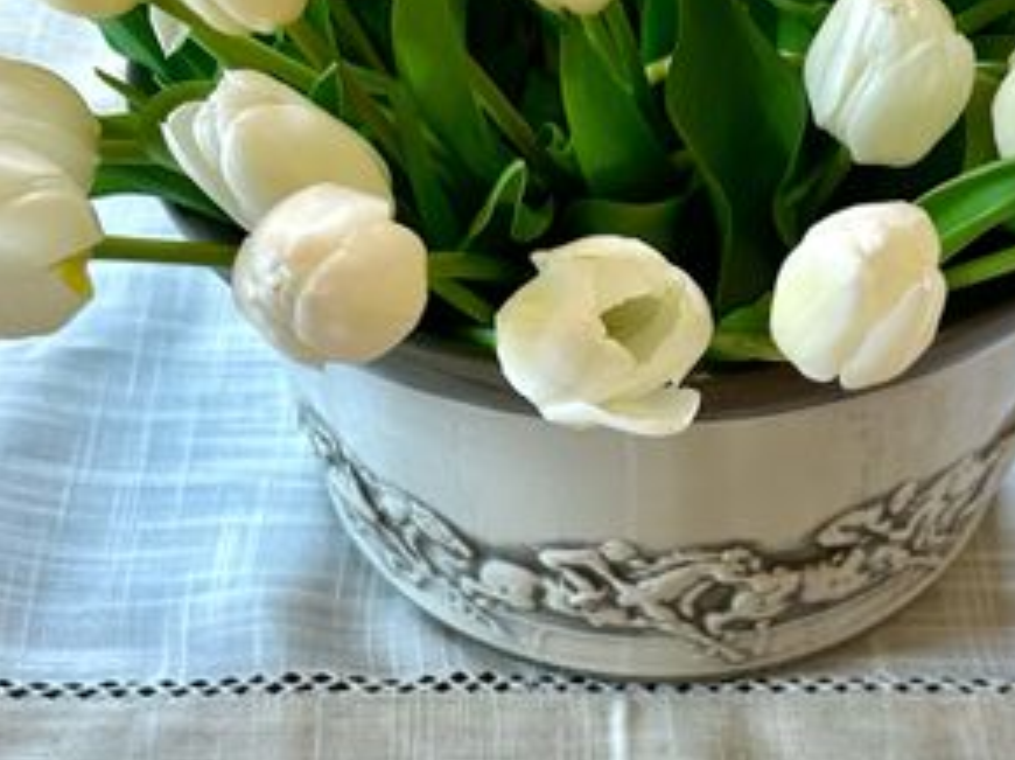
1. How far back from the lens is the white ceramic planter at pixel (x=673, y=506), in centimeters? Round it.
about 88 centimeters
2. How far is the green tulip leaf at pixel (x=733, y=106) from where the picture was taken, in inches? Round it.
about 31 inches
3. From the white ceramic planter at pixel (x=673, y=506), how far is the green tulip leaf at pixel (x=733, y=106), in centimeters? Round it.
about 14 centimeters
